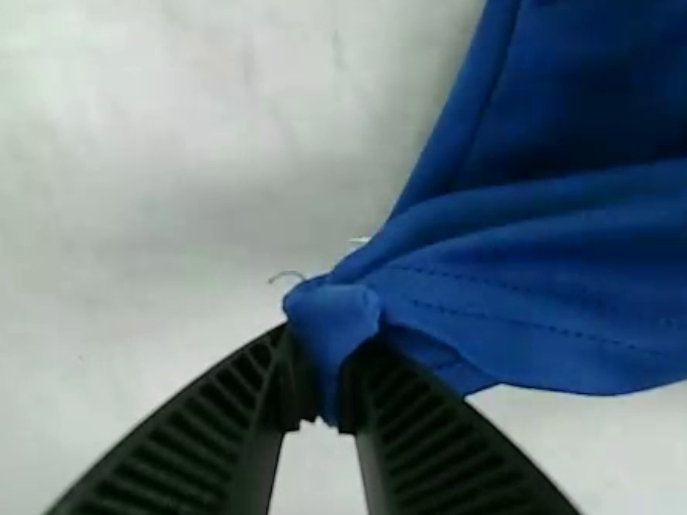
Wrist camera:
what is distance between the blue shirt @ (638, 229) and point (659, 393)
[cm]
Looks like 5.6 cm.
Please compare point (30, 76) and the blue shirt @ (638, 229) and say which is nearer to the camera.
The blue shirt @ (638, 229) is nearer.
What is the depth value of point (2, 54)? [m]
Approximately 0.179 m.
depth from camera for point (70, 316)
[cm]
Roughly 19.3 cm.
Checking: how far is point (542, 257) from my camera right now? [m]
I'd say 0.146 m.
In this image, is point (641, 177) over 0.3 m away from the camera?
no
